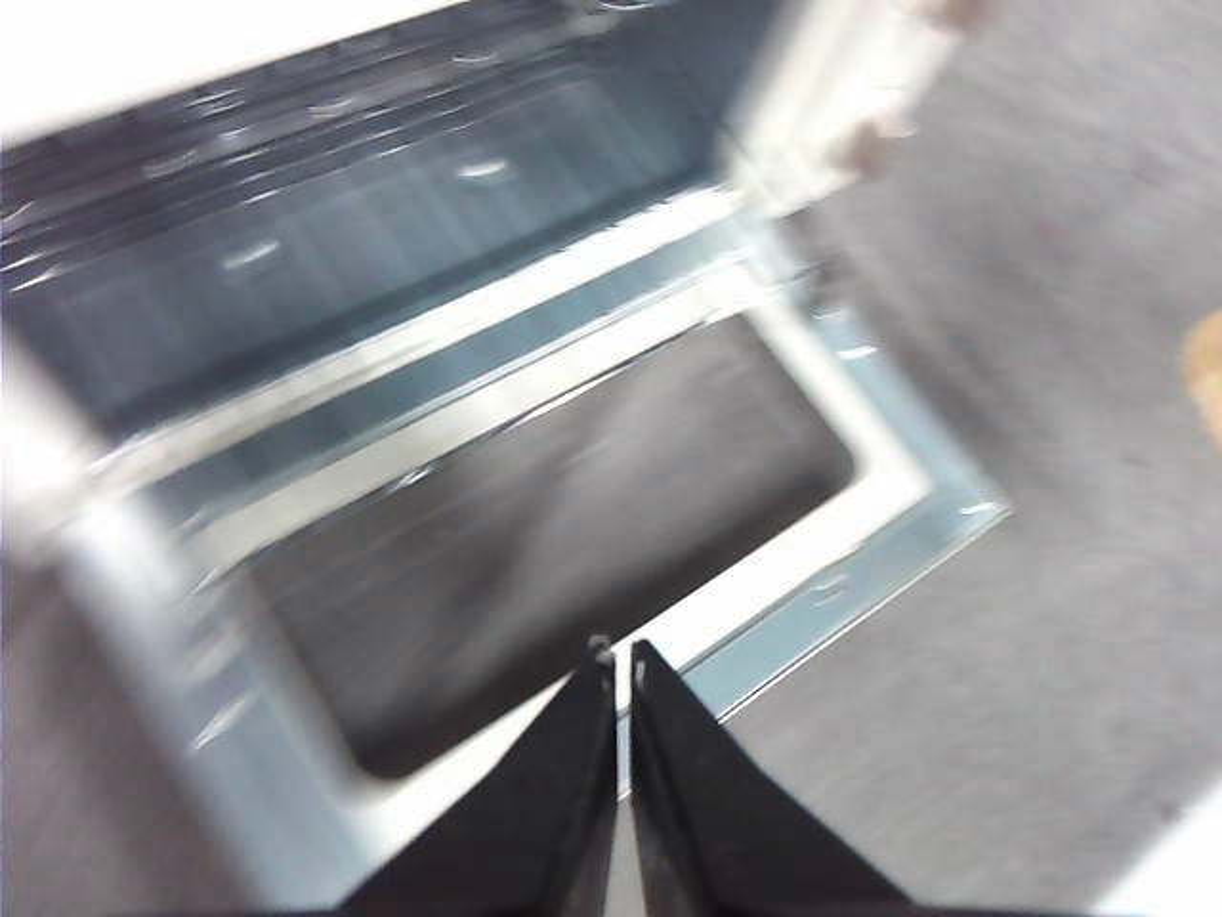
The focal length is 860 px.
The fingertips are 20.1cm off the floor.
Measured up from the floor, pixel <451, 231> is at 2.7cm.
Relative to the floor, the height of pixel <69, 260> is 1.8cm.
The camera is 33.1cm above the floor.
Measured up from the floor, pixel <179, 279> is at 2.0cm.
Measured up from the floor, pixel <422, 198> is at 2.6cm.
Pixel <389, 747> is 0.0cm above the floor.
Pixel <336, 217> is 2.5cm above the floor.
